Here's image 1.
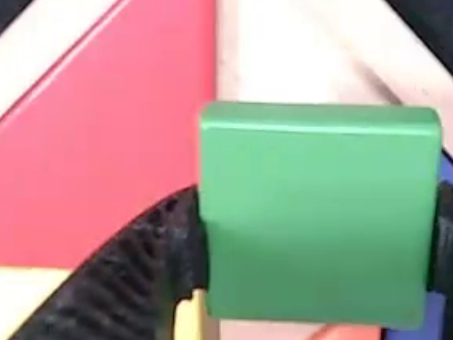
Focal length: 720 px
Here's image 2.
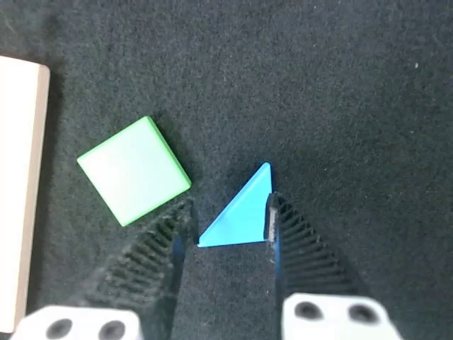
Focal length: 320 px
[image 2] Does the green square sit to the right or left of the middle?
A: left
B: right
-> A: left
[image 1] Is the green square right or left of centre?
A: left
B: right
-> B: right
